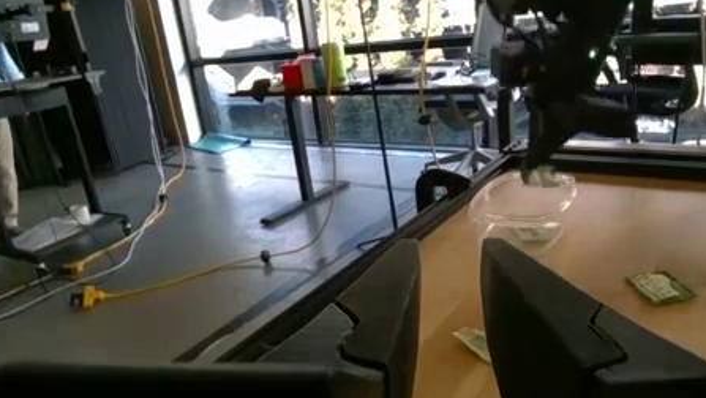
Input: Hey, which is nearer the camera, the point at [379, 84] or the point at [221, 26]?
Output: the point at [379, 84]
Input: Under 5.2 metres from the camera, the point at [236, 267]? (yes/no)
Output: yes
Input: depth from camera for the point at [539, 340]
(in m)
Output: about 0.07 metres
